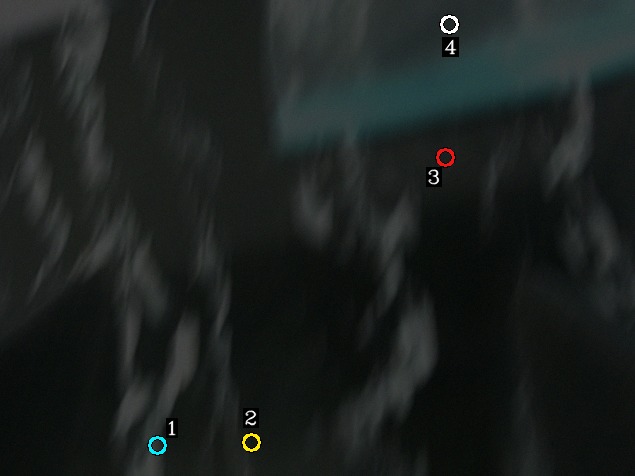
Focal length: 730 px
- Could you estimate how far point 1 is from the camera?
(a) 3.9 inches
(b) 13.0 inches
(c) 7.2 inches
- (b) 13.0 inches
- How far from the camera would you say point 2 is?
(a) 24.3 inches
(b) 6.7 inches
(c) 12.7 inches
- (c) 12.7 inches
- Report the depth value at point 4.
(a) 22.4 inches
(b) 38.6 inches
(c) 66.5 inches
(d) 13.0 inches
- (d) 13.0 inches
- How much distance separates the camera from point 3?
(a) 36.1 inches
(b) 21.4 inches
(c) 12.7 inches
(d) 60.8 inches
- (c) 12.7 inches
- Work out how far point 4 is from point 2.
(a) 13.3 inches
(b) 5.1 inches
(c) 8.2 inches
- (c) 8.2 inches
